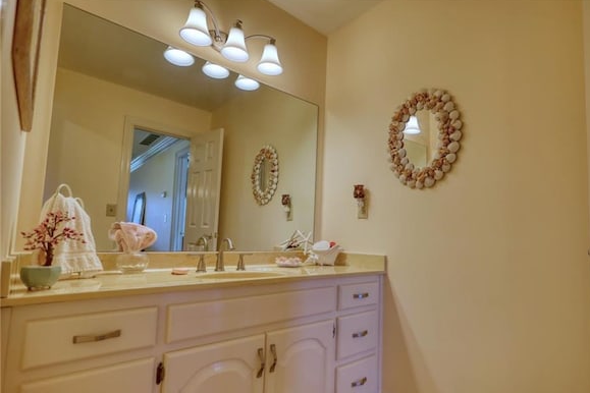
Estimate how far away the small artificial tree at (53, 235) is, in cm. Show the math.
Edges: (26, 250), (72, 216)
True size: about 18.6 cm
Size in the image = sqrt((72 - 26)^2 + (250 - 216)^2) = 57 px
Focal length: about 320 px
Distance from the camera = focal length * true size / size in the image = 320 * 18.6 / 57 = 104.4 cm
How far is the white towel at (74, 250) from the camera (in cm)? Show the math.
Edges: (59, 184), (90, 276)
True size: about 35.7 cm
Size in the image = sqrt((90 - 59)^2 + (276 - 184)^2) = 97 px
Distance from the camera = focal length * true size / size in the image = 320 * 35.7 / 97 = 117.8 cm
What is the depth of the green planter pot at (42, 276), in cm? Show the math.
Edges: (19, 274), (60, 274)
True size: about 11.7 cm
Size in the image = 60 - 19 = 41 px
Distance from the camera = focal length * true size / size in the image = 320 * 11.7 / 41 = 91.3 cm
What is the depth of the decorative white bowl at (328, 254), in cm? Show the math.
Edges: (311, 255), (341, 248)
True size: about 19.1 cm
Size in the image = sqrt((341 - 311)^2 + (255 - 248)^2) = 31 px
Distance from the camera = focal length * true size / size in the image = 320 * 19.1 / 31 = 197.2 cm
